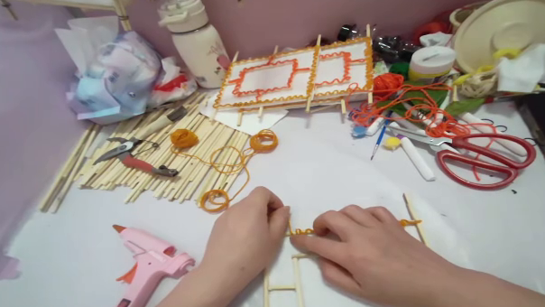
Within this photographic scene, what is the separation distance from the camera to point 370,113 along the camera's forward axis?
422mm

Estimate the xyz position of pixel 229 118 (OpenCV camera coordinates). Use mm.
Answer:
(-70, -73, 487)

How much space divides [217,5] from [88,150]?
1.401 feet

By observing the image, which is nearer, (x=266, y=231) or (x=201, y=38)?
(x=266, y=231)

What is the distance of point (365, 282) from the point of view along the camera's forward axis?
0.223 metres

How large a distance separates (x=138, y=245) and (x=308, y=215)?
0.650 feet

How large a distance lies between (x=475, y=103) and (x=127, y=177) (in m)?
0.515

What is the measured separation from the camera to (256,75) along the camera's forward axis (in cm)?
52.8

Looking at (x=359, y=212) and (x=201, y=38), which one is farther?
(x=201, y=38)

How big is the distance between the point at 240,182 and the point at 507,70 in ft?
1.270

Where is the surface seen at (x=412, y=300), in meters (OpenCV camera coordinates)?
(0.109, 0.151, 0.205)

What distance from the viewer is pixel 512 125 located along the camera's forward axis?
1.255 feet

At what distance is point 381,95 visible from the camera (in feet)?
1.456

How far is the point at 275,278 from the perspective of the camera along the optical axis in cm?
27.4

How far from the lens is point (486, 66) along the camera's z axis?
1.464 feet

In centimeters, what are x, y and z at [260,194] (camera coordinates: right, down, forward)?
(-1.2, 5.7, 29.0)

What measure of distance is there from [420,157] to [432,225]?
118mm

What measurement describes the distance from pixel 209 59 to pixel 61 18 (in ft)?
0.829

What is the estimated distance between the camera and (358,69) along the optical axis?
1.502ft

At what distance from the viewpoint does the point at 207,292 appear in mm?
225
